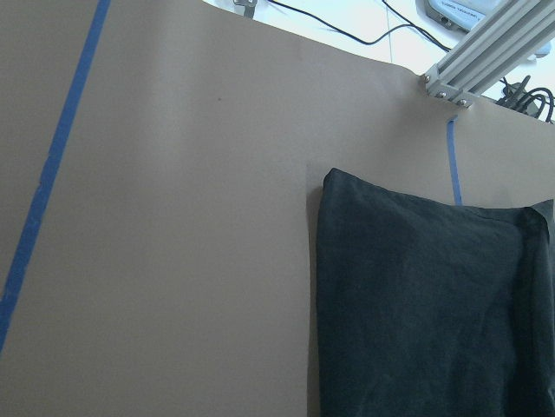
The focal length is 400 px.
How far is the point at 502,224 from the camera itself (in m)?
0.456

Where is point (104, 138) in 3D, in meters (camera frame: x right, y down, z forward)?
(-0.143, -0.059, 0.332)

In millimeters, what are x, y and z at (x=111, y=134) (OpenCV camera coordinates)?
(-138, -64, 335)

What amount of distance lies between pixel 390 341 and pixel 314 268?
0.302 ft

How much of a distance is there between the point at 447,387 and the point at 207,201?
0.267 m

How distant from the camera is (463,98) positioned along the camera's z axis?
496 mm

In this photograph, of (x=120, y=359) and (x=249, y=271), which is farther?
(x=249, y=271)

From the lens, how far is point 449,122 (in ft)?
1.626

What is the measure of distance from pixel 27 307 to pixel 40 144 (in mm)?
125

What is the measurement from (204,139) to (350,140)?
15.8 cm

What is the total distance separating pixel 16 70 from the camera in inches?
12.84

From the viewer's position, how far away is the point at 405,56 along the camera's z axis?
0.687 metres

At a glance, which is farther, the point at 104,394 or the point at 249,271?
the point at 249,271

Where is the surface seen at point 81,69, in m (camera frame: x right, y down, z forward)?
(-0.169, -0.121, 0.347)

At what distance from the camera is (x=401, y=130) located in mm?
460

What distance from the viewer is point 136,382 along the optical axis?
276mm

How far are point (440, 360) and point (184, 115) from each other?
322 millimetres

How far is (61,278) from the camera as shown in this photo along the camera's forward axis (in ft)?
0.928

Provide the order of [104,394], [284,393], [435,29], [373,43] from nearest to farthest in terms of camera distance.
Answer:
[104,394] < [284,393] < [373,43] < [435,29]

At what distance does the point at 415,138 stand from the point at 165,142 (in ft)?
0.924

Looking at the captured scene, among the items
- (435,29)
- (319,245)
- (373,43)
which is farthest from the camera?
(435,29)

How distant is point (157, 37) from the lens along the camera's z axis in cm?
38.7

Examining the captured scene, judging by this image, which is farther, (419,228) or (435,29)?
(435,29)
